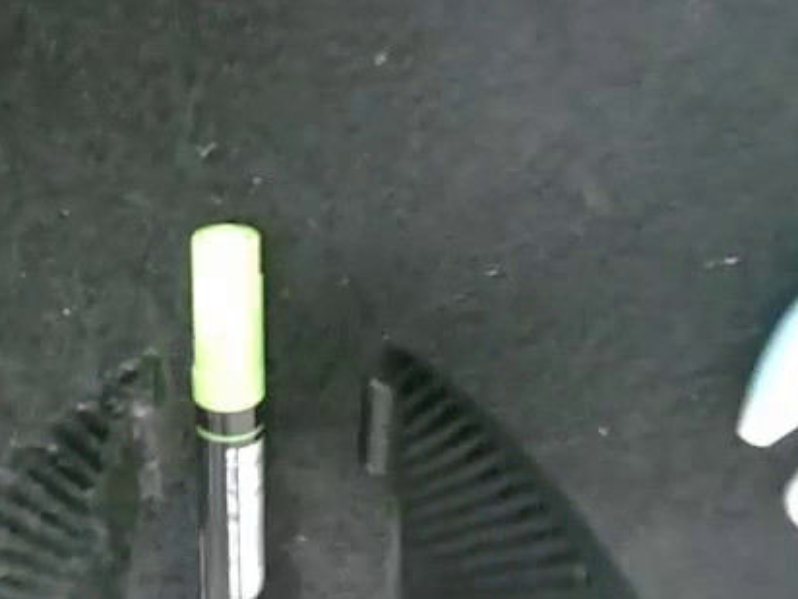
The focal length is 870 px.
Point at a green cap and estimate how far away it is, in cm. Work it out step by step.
Location: (227, 305)
Endpoints: (227, 223), (227, 411)
Span in the image = 411 - 223 = 188 px
Physical span ≈ 2.7 cm
Depth = focal length * physical span / span in the image = 870 * 2.7 / 188 = 12.5 cm
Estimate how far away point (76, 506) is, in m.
0.100
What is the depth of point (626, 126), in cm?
11.8
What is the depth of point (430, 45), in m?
0.113
